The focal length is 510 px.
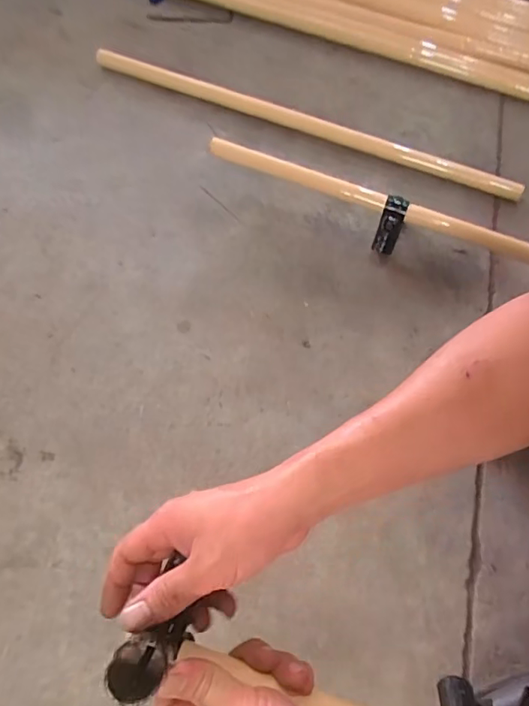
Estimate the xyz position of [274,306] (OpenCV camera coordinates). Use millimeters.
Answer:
(17, -63, 725)

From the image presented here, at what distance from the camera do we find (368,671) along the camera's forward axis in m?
0.511

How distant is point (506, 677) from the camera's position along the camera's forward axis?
490 mm

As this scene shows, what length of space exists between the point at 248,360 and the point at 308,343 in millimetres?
84

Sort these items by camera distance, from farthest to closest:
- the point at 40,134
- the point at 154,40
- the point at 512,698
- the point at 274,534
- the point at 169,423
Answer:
1. the point at 154,40
2. the point at 40,134
3. the point at 169,423
4. the point at 512,698
5. the point at 274,534

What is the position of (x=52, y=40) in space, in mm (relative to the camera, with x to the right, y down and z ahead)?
(-407, -606, 1074)

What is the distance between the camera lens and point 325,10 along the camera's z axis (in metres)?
1.010

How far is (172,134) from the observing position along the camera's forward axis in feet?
2.949

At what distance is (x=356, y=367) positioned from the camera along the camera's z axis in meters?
0.688

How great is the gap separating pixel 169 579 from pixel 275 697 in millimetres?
97

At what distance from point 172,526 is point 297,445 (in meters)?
0.313

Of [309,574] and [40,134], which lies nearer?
[309,574]

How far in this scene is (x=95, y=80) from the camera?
3.306ft

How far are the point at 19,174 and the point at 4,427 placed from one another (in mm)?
431

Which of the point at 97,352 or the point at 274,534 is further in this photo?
the point at 97,352

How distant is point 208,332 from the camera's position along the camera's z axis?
708 millimetres

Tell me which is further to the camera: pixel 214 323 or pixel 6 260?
pixel 6 260

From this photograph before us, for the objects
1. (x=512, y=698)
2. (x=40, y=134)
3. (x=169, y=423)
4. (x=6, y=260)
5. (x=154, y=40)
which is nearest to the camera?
(x=512, y=698)

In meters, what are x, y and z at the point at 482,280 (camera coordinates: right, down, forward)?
(0.332, -0.108, 0.747)

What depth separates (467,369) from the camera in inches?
13.43

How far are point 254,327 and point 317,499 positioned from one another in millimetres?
398

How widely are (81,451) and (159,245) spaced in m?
0.315

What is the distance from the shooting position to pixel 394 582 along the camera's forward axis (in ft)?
1.810
